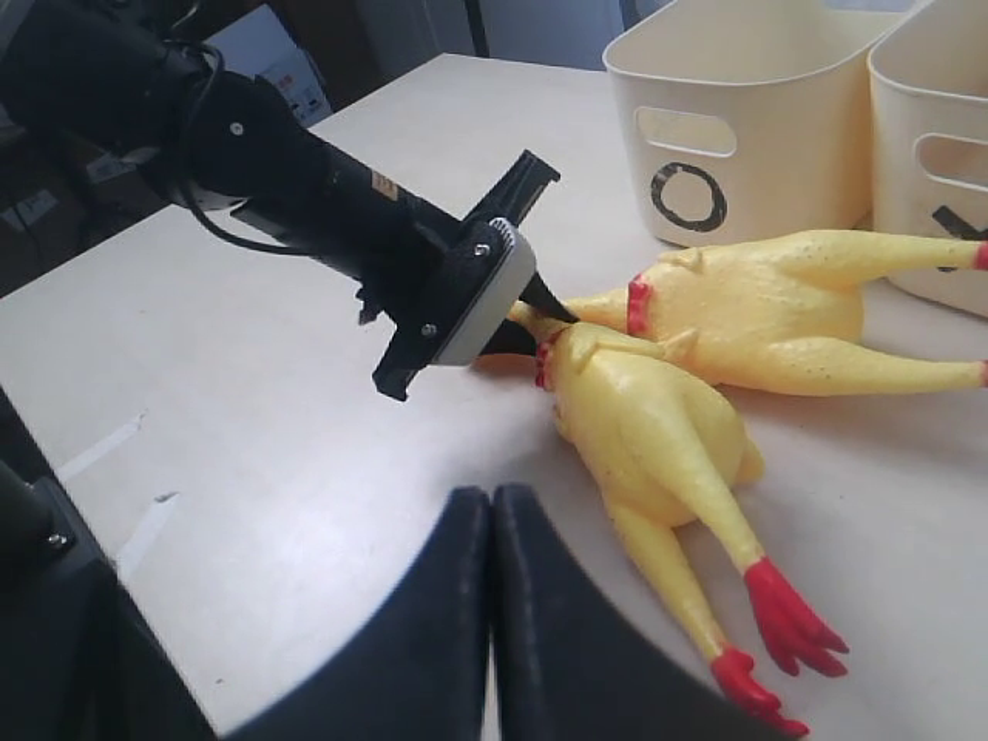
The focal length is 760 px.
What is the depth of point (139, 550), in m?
0.494
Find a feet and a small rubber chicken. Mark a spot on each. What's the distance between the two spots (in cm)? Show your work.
Feet: at (794, 633), depth ≈ 28.7 cm
Small rubber chicken: at (757, 315), depth ≈ 42.5 cm
Offset across the image ≈ 12.8 cm
Depth offset = 42.5 − 28.7 = 13.8 cm
Distance = √(offset across the image² + depth offset²) = √(12.8² + 13.8²) = 18.8 cm
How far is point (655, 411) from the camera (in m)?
0.354
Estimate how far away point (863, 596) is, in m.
0.347
